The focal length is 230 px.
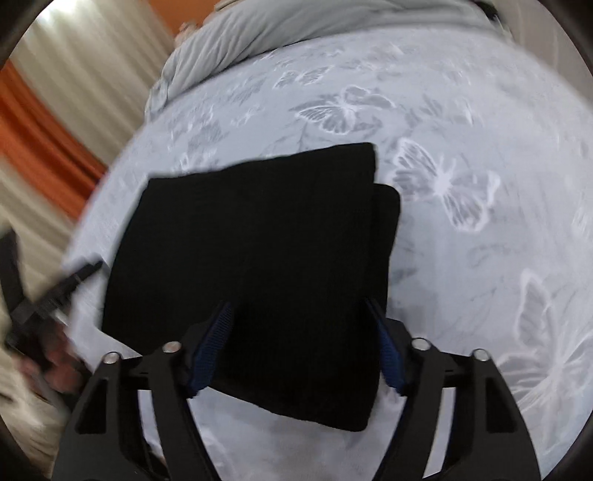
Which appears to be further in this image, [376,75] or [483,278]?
[376,75]

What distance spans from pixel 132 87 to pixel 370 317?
2093 mm

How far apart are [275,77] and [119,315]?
545mm

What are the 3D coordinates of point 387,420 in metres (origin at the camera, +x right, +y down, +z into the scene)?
(0.059, 0.115, 0.101)

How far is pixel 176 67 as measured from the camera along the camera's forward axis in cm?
69.3

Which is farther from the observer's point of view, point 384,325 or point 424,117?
point 424,117

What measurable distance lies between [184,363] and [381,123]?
11.07 inches

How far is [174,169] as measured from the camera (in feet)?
1.197

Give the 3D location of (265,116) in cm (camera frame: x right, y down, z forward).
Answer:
(-4.7, -20.1, 32.9)

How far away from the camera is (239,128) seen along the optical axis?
343mm

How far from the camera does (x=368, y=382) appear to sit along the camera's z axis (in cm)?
10.6

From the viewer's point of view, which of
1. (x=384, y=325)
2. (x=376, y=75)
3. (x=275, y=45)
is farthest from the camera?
(x=275, y=45)

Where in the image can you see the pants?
[259,229]

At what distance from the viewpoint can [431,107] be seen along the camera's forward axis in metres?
0.215

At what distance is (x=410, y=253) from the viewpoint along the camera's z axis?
5.95 inches

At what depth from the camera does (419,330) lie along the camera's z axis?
124 mm

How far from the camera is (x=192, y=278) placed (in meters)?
0.171

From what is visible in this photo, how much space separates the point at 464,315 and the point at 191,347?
158 millimetres
